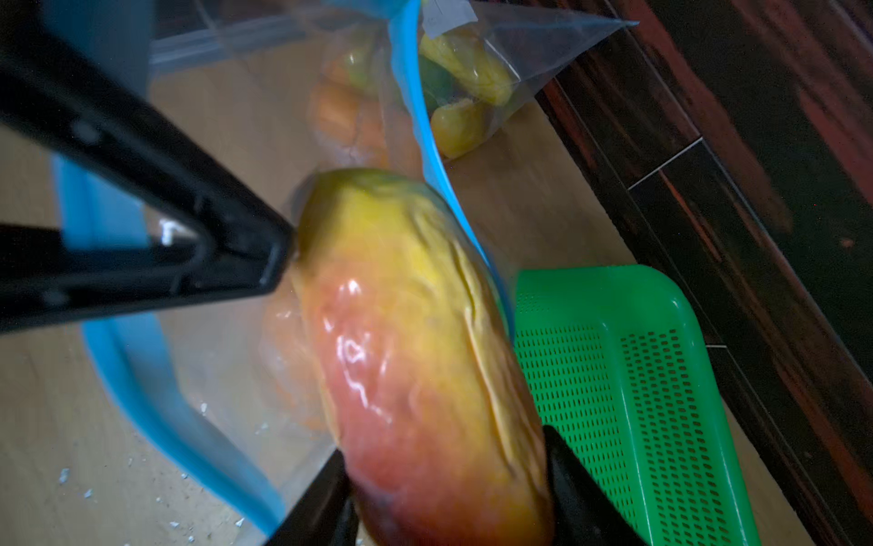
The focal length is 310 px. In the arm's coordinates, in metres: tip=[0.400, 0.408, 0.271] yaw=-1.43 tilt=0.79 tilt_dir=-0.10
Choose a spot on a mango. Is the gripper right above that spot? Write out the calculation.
Mango: pixel (428, 338)
Spot straight below the gripper: (444, 445)
Gap right in the image ≈ -0.011 m
Gap up in the image ≈ 0.027 m
Image right, in the arm's axes = (cos(yaw), sin(yaw)) = (cos(-1.43), sin(-1.43)) = (0.140, -0.990)
Image up, in the arm's axes = (-sin(yaw), cos(yaw)) = (0.990, 0.140)
Move = gap right × image right + gap up × image up = -0.011 × (0.140, -0.990) + 0.027 × (0.990, 0.140) = (0.025, 0.015) m
Target = tip + move = (0.400, 0.408) + (0.025, 0.015) = (0.425, 0.423) m
Distance to move = √(0.025² + 0.015²) = 0.029 m
Lined up (within 0.02 m)? 0.029 ≥ 0.02, so no
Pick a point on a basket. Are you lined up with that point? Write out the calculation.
Basket: pixel (610, 349)
Spot straight below the gripper: (444, 445)
Gap right in the image ≈ 0.274 m
Gap up in the image ≈ 0.046 m
Image right, in the arm's axes = (cos(yaw), sin(yaw)) = (cos(-1.43), sin(-1.43)) = (0.140, -0.990)
Image up, in the arm's axes = (-sin(yaw), cos(yaw)) = (0.990, 0.140)
Move = gap right × image right + gap up × image up = 0.274 × (0.140, -0.990) + 0.046 × (0.990, 0.140) = (0.084, -0.265) m
Target = tip + move = (0.400, 0.408) + (0.084, -0.265) = (0.484, 0.143) m
Distance to move = √(0.084² + (-0.265)²) = 0.278 m
Lined up (within 0.02 m)? 0.278 ≥ 0.02, so no
